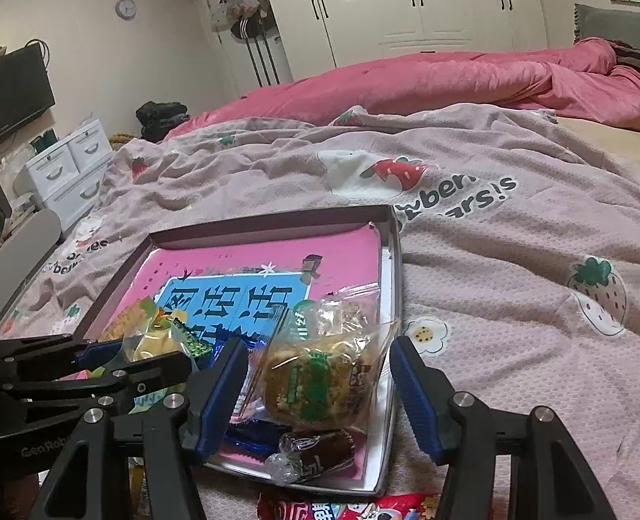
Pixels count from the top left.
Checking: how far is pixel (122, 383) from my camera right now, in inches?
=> ~4.0 in
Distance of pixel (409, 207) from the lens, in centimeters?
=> ~28.6 cm
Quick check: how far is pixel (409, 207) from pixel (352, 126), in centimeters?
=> ~25.6 cm
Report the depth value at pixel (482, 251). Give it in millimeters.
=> ~206 mm
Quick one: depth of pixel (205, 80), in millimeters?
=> ~2488 mm
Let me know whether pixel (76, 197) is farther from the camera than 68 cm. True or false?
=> true
